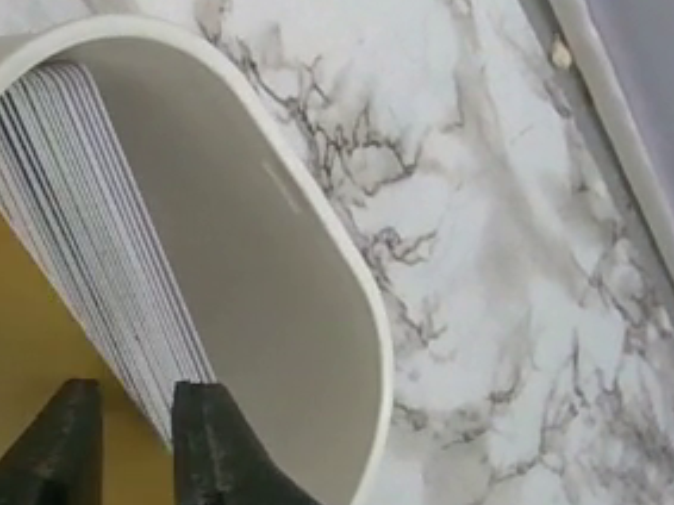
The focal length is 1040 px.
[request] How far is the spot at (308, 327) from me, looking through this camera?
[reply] The spot at (308, 327) sits about 18.4 cm away.
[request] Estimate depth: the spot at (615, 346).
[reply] 43.4 cm.
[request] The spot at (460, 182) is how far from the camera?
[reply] I'd estimate 33.7 cm.
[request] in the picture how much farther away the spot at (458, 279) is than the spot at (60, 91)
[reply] Roughly 19.8 cm farther from the camera.
